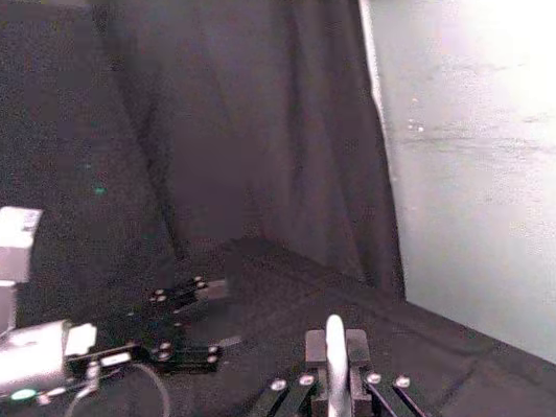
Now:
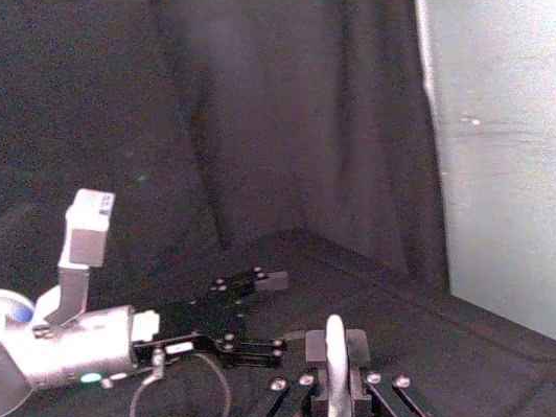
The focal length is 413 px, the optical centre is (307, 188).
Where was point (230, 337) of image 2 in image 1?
[166, 345]
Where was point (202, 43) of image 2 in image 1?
[150, 55]
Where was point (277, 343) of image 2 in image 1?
[212, 349]
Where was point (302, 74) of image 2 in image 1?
[253, 84]
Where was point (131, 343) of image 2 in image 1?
[65, 357]
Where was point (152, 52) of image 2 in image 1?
[99, 64]
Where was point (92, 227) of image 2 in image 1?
[14, 244]
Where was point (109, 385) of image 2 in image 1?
[47, 400]
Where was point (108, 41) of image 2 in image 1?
[52, 53]
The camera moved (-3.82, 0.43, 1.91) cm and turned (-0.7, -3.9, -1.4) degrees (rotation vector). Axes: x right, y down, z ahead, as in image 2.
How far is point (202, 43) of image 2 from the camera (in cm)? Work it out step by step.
Same point in image 1: (150, 55)
Lens distortion: small
Corrected for the turn = (150, 55) rotated by (0.7, 3.9, 1.4) degrees = (184, 49)
Parallax in x = 184 - 202 = -18 px
Pixels from centre = 184 - 307 = -123 px
Depth = (focal length * move right - pixels from centre * move ahead) / parallax = (413 * (-3.82) - (-123) * 1.91) / (-18) = (-1577.66 - (-234.93)) / (-18) = -1342.73 / (-18) = 74.6 cm
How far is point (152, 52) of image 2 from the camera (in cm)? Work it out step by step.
Same point in image 1: (99, 64)
Lens distortion: small
Corrected for the turn = (99, 64) rotated by (0.7, 3.9, 1.4) degrees = (135, 58)
Parallax in x = 135 - 152 = -17 px
Pixels from centre = 135 - 307 = -172 px
Depth = (focal length * move right - pixels from centre * move ahead) / parallax = (413 * (-3.82) - (-172) * 1.91) / (-17) = (-1577.66 - (-328.52)) / (-17) = -1249.14 / (-17) = 73.5 cm
